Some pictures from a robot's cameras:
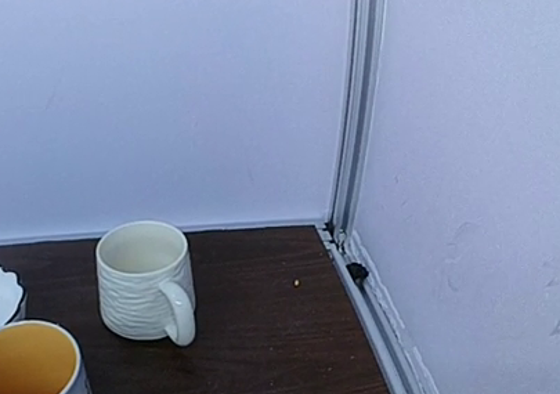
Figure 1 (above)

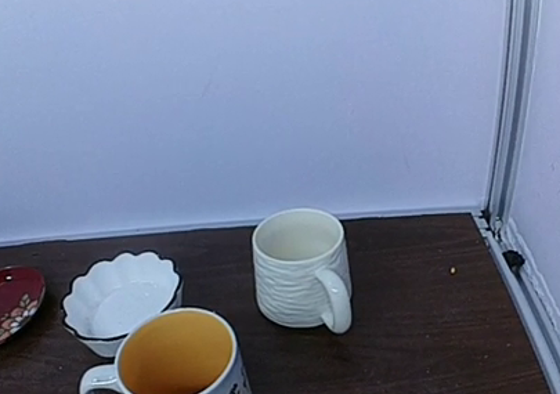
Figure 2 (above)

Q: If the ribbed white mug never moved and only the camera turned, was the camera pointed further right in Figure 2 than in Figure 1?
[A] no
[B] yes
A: [A] no
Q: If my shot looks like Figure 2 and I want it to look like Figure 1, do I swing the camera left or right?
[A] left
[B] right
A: [B] right
